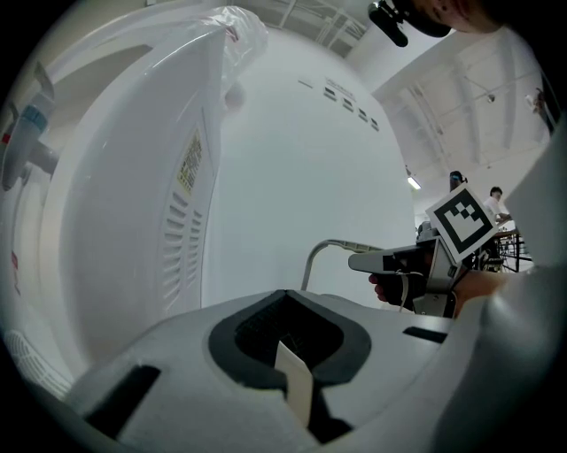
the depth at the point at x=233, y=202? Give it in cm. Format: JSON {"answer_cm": 31.5}
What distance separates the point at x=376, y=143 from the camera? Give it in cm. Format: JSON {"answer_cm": 64.4}
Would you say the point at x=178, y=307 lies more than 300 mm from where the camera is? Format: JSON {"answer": false}
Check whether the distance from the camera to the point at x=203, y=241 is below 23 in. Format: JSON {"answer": true}
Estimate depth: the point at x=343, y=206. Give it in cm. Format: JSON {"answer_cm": 45.0}
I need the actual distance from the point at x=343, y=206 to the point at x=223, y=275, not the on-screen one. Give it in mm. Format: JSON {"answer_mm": 430}
